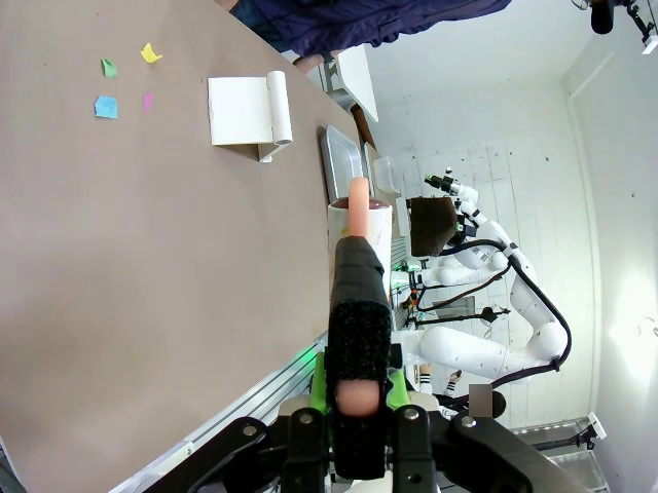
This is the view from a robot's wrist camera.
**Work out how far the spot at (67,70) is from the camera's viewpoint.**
Somewhere near 0.273 meters.

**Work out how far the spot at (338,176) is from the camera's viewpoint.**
Somewhere near 0.906 meters.

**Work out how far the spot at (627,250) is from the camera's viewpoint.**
Somewhere near 2.380 meters.

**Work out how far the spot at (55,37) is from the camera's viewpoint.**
Somewhere near 0.252 meters.

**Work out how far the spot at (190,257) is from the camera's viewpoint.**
Somewhere near 0.436 meters.

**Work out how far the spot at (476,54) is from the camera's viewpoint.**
Somewhere near 2.706 meters.

